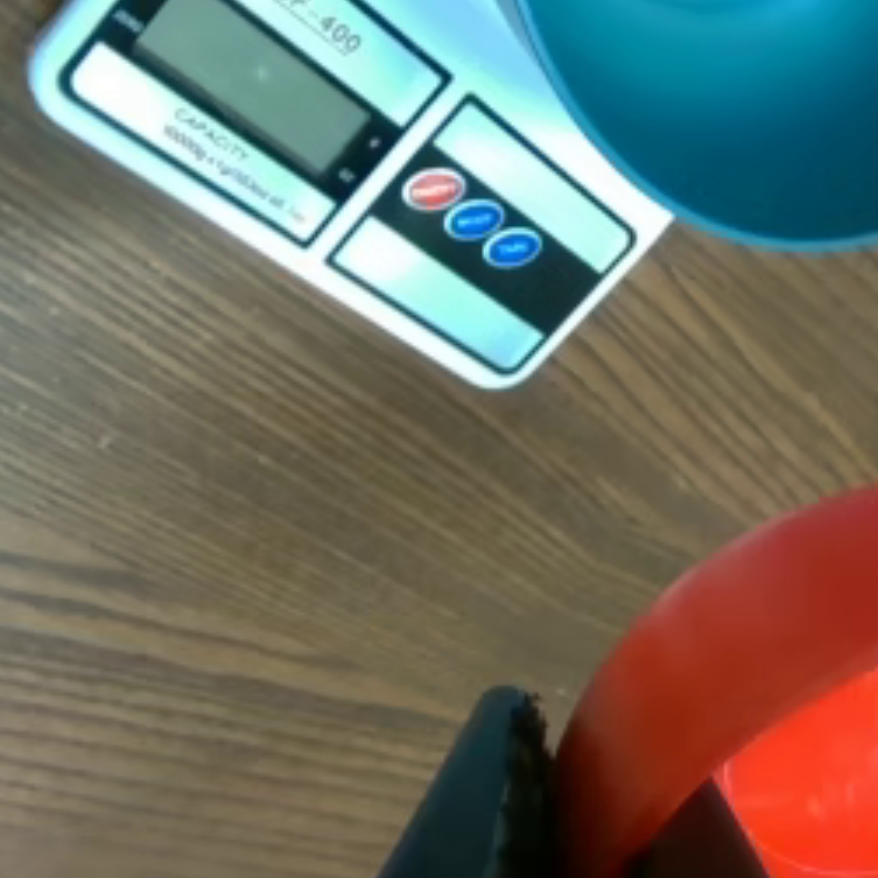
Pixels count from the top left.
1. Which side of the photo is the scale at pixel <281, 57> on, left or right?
left
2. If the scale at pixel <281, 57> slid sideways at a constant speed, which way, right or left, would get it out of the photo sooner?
left
